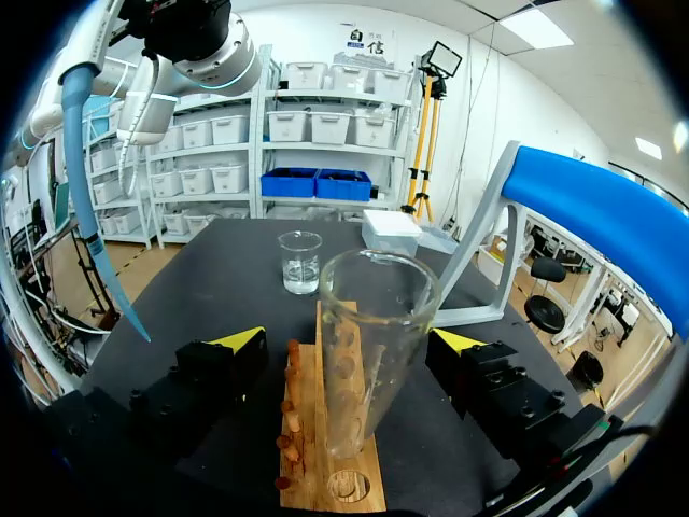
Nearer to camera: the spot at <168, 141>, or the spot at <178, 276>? the spot at <178, 276>
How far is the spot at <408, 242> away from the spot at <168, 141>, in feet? 7.2 ft
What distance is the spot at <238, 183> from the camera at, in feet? 5.4 ft
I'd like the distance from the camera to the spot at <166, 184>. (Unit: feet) 4.9 ft
